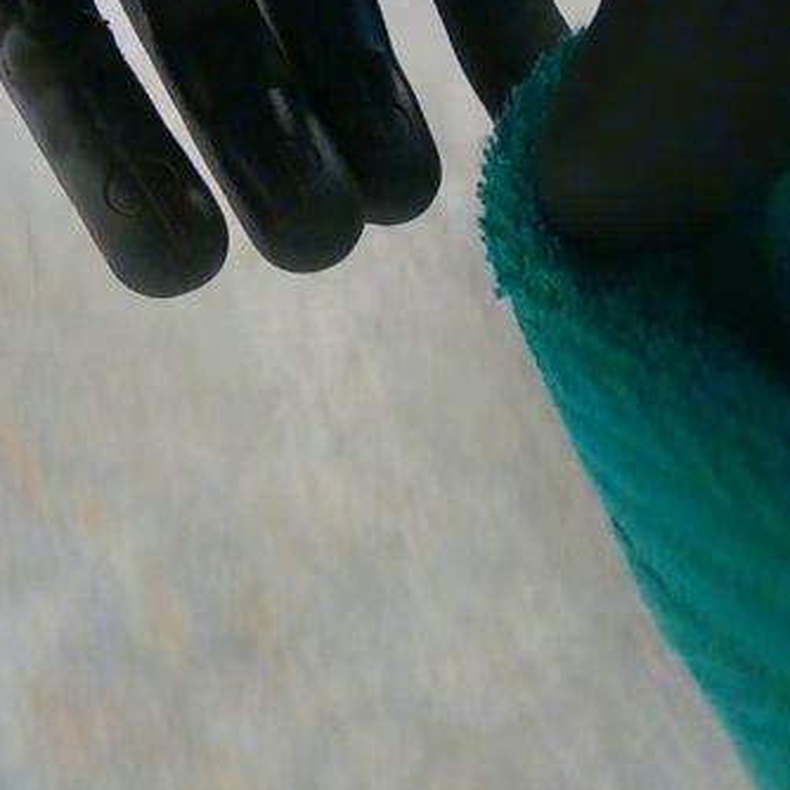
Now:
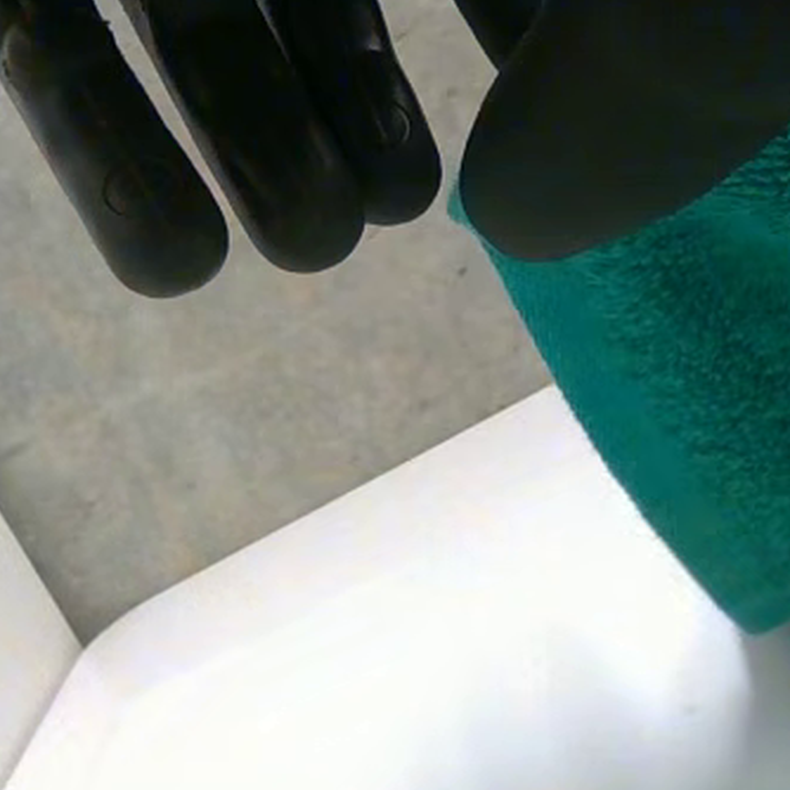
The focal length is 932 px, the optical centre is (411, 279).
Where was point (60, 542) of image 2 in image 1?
out of view
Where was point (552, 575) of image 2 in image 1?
out of view
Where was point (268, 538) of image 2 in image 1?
out of view
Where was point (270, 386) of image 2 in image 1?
out of view
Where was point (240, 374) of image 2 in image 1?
out of view
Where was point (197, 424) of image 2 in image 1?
out of view
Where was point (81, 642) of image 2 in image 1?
out of view
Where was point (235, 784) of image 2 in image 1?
out of view
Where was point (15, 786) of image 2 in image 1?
out of view
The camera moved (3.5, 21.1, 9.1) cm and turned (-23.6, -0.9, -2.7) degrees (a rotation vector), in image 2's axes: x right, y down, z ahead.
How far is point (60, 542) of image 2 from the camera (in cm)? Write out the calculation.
In image 1: out of view, so can't triangulate
Depth: about 64.1 cm
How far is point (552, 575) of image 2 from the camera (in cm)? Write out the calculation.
In image 1: out of view, so can't triangulate
Depth: about 38.9 cm
